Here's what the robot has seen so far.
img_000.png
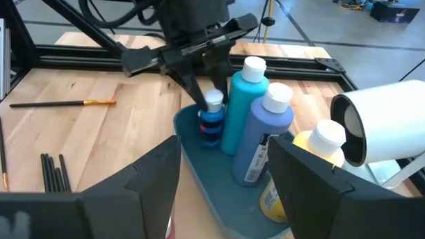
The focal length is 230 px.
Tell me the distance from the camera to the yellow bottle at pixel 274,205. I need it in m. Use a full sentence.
The photo places the yellow bottle at pixel 274,205 at a depth of 0.276 m.

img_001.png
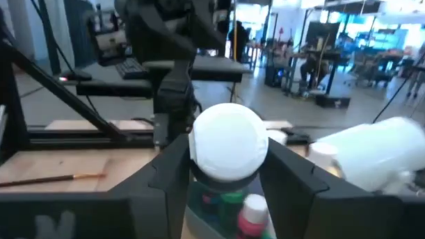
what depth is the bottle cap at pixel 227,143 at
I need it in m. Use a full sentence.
The range from the camera to the bottle cap at pixel 227,143 is 0.087 m.

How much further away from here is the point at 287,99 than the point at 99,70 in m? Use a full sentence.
Taking the point at 99,70 as the reference, the point at 287,99 is farther away by 3.394 m.

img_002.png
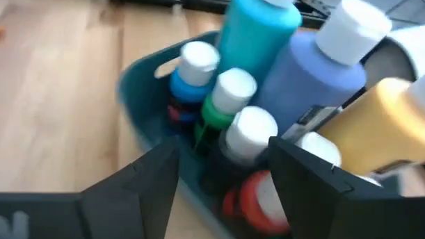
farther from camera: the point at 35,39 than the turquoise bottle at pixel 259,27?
Yes

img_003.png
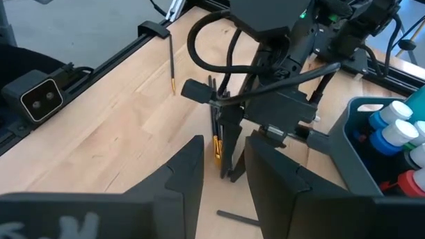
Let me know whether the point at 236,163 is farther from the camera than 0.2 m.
Yes

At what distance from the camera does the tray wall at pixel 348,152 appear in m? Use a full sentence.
From the lens, the tray wall at pixel 348,152 is about 0.302 m away.

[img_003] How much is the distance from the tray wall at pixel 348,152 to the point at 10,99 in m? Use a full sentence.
Measured point to point, the tray wall at pixel 348,152 and the point at 10,99 are 0.409 m apart.

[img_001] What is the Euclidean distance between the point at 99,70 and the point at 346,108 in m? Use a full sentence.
The distance from the point at 99,70 to the point at 346,108 is 4.305 m.

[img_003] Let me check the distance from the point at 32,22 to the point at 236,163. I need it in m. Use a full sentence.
The distance separating the point at 32,22 and the point at 236,163 is roughly 1.986 m.

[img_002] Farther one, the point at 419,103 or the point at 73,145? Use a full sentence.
Ranking the point at 419,103 and the point at 73,145 by depth, the farther comes out as the point at 73,145.

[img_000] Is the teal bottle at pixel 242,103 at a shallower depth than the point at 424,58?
Yes

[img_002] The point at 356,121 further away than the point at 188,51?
No

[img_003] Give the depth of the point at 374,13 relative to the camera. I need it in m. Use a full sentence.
From where the picture was taken, the point at 374,13 is about 0.414 m away.

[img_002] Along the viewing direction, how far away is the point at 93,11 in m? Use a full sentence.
Measured from the camera, the point at 93,11 is 0.305 m away.

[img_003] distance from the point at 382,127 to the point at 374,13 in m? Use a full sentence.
The Euclidean distance from the point at 382,127 to the point at 374,13 measures 0.254 m.

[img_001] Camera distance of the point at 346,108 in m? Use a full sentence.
The distance from the camera to the point at 346,108 comes out to 4.137 m.

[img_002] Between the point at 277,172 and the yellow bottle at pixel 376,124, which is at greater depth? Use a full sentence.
Seen from the camera, of the point at 277,172 and the yellow bottle at pixel 376,124 the further one is the yellow bottle at pixel 376,124.

